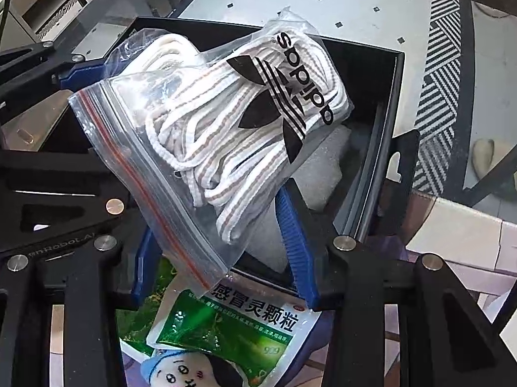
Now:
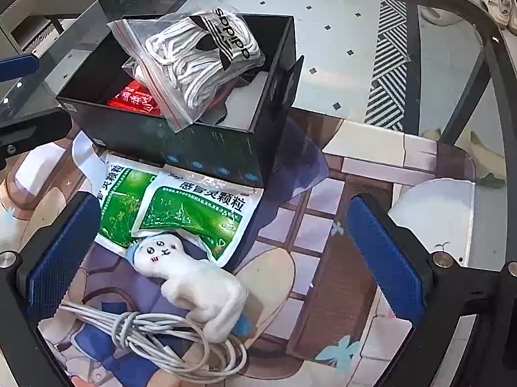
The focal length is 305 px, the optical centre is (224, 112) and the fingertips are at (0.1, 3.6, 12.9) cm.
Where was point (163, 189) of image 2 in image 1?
[190, 295]
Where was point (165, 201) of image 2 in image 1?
[191, 316]
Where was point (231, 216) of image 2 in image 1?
[277, 338]
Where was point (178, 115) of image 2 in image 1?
[205, 260]
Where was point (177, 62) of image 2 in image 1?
[203, 166]
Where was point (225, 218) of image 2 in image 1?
[269, 340]
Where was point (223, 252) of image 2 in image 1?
[262, 382]
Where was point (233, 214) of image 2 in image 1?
[280, 335]
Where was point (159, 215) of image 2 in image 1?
[184, 333]
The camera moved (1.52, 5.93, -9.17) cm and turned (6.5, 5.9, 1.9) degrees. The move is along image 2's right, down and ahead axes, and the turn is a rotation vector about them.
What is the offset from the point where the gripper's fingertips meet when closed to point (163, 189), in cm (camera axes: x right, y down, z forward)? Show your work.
Match in image 1: (190, 295)
Lens distortion: too large to triangulate
Depth: about 22.0 cm
Right of the camera: about -4.6 cm
Down from the camera: about 5.8 cm
Offset = (right, down, depth) - fingertips = (-4.6, 5.8, 22.0) - (0.1, 3.6, 12.9) = (-4.7, 2.2, 9.1) cm
Between the fingers? no
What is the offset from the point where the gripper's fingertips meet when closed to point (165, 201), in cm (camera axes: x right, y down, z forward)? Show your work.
Match in image 1: (191, 316)
Lens distortion: too large to triangulate
Depth: about 21.0 cm
Right of the camera: about -4.2 cm
Down from the camera: about 6.5 cm
Offset = (right, down, depth) - fingertips = (-4.2, 6.5, 21.0) - (0.1, 3.6, 12.9) = (-4.3, 2.9, 8.1) cm
Between the fingers? no
